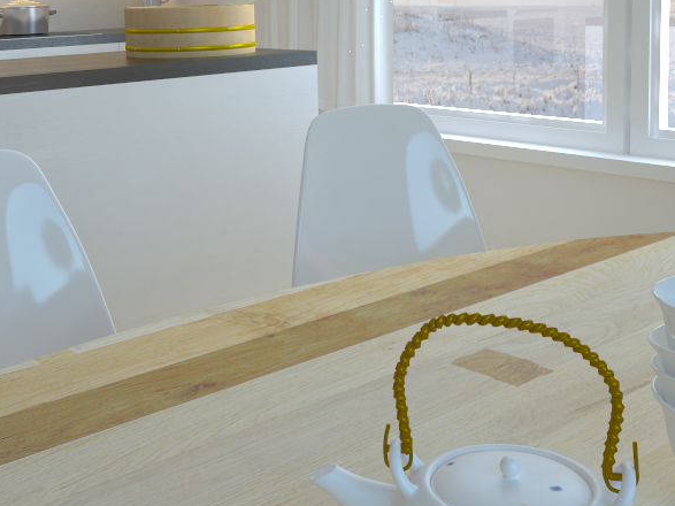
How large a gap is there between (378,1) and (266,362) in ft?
9.96

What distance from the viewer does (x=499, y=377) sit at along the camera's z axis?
1.09 metres

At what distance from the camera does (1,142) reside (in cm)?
226

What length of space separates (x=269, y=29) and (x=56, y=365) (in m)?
3.49

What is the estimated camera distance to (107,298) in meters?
2.53

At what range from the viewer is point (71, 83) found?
92.6 inches

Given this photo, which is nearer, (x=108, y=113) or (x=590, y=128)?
(x=108, y=113)

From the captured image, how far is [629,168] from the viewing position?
3331mm

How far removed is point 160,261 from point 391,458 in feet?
6.71

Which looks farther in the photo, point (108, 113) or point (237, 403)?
point (108, 113)

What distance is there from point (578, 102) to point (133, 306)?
1805mm

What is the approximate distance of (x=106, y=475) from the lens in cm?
88

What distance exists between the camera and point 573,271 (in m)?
1.46

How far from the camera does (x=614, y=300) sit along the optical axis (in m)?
1.33

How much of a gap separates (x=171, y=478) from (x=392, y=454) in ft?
0.99

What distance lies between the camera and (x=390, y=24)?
397cm

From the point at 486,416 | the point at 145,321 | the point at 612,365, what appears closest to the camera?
the point at 486,416

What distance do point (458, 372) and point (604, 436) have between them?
0.62 feet

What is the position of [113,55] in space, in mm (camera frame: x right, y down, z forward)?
(-649, -567, 2874)

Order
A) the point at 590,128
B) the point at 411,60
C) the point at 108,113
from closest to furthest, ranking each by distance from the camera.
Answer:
the point at 108,113 < the point at 590,128 < the point at 411,60

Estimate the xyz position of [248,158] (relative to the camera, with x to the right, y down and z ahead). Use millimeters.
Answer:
(-241, -257, 2761)

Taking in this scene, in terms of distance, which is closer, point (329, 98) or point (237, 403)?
point (237, 403)

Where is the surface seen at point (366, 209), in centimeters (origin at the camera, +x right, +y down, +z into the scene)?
(6, -8, 197)
